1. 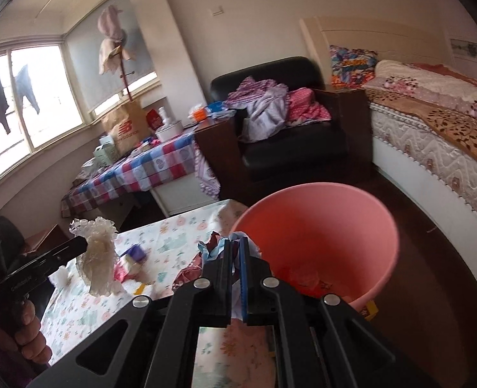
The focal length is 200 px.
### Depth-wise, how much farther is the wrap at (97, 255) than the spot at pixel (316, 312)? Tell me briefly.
107 millimetres.

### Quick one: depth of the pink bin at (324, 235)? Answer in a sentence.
The camera is 342 millimetres from the pink bin at (324, 235).

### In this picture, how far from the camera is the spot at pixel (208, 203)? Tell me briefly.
Around 1181 millimetres.

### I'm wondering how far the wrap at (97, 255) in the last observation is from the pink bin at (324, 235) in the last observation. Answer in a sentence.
It comes to 361 millimetres.

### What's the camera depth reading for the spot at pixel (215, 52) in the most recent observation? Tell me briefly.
Looks like 1263 millimetres.

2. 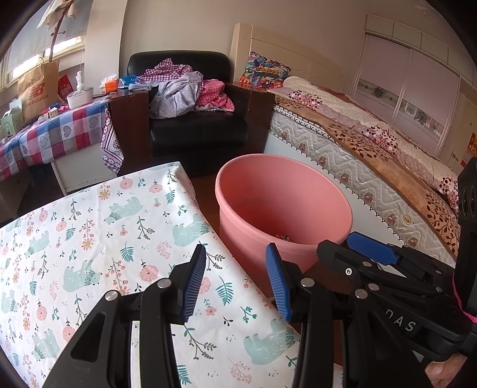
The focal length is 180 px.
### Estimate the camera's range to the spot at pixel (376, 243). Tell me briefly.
About 135 millimetres from the camera.

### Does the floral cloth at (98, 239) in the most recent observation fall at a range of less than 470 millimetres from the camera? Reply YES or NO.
YES

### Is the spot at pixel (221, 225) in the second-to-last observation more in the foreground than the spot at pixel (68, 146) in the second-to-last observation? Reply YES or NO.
YES

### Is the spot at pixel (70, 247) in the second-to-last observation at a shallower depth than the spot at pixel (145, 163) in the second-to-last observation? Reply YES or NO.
YES

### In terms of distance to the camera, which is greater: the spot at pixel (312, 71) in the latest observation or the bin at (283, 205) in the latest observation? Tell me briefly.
Farther: the spot at pixel (312, 71) in the latest observation

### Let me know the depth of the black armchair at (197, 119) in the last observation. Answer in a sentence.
The depth is 907 millimetres.

